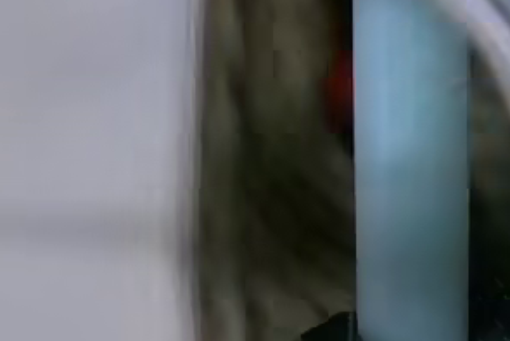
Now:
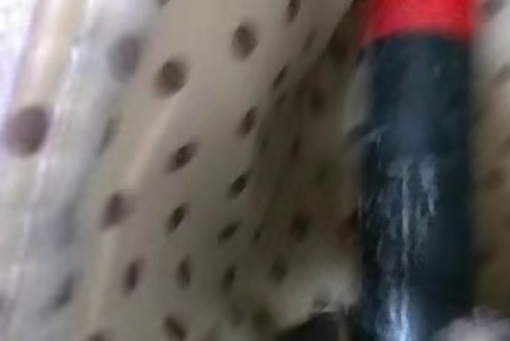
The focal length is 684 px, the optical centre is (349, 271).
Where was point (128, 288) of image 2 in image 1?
moved
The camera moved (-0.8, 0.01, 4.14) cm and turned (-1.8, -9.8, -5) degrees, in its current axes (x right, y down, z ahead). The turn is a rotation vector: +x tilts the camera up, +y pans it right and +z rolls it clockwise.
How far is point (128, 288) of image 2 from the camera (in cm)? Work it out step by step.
Match in image 1: it moved, so can't triangulate
Depth: about 7.5 cm
